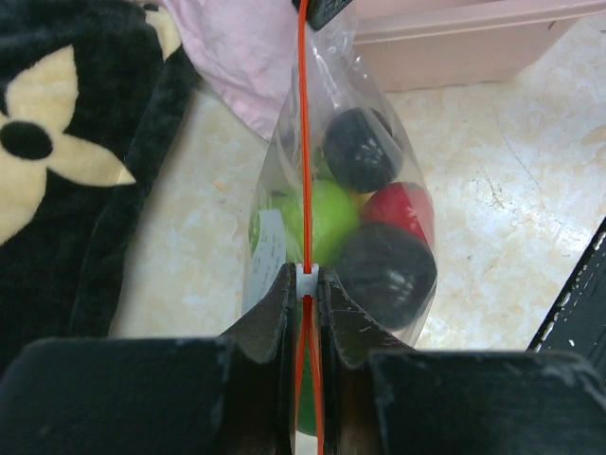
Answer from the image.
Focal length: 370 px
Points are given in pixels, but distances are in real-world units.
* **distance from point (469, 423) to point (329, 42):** 175 millimetres.
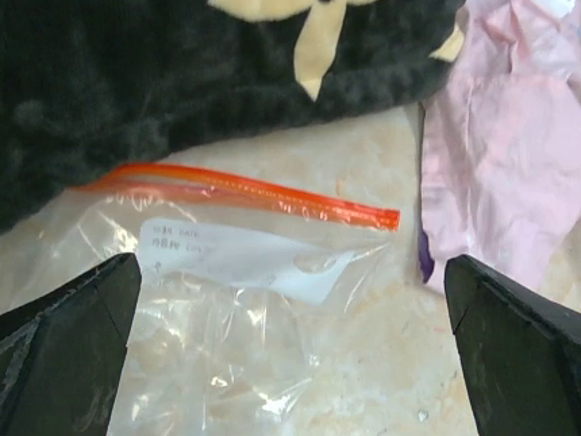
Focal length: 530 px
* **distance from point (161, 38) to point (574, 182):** 365 millimetres.
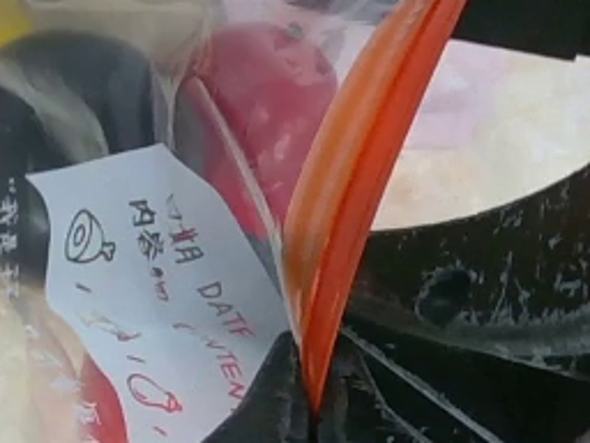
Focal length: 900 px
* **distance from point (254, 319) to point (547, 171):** 257 millimetres.
